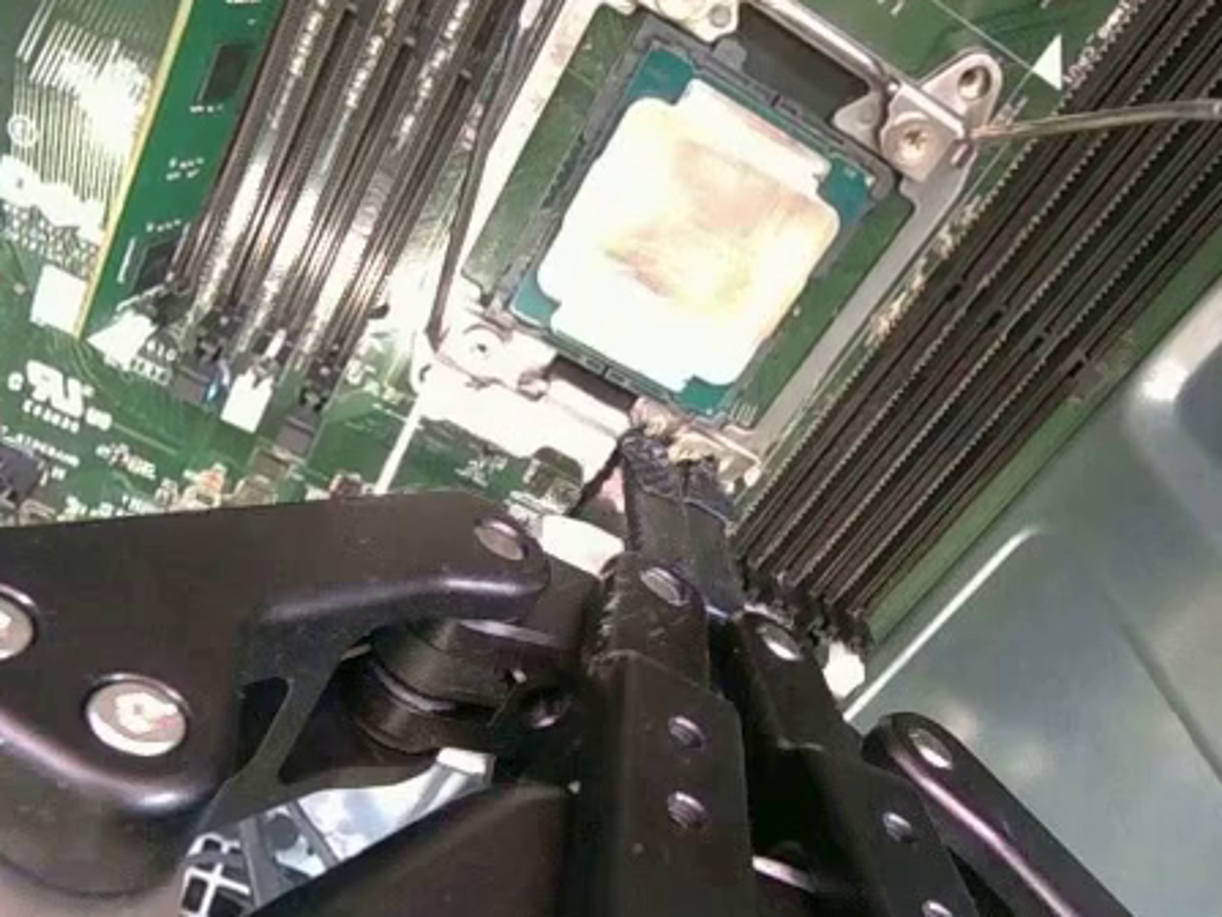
What depth does the camera see the thin locking lever at?
7.1 inches
check: width of the cpu < 3 inches? (yes/no)
yes
